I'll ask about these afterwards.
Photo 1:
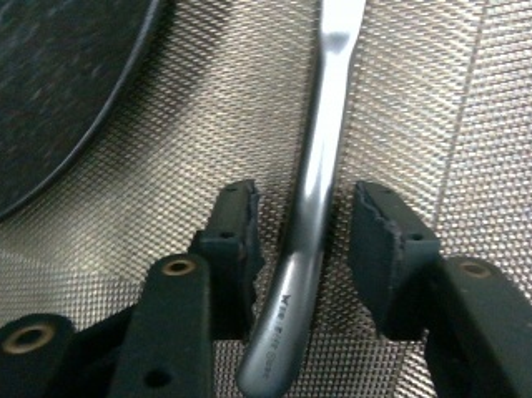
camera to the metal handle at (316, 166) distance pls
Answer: 10.6 cm
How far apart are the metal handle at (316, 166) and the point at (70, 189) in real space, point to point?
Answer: 8.5 cm
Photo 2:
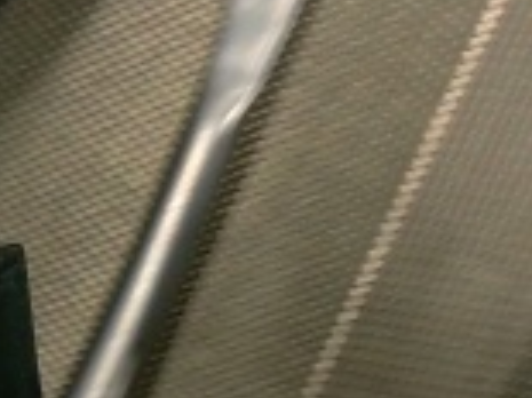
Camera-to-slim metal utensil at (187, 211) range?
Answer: 14.6 cm
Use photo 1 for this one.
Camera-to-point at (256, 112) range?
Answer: 11.2 cm
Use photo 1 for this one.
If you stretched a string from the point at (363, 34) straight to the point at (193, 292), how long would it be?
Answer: 8.7 cm
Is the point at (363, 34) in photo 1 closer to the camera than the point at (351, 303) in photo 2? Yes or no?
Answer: Yes
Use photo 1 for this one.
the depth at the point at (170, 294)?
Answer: 6.3 cm
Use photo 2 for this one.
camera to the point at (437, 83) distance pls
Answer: 13.7 cm
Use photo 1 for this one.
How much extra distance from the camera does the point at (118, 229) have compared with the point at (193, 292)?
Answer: 6.1 cm
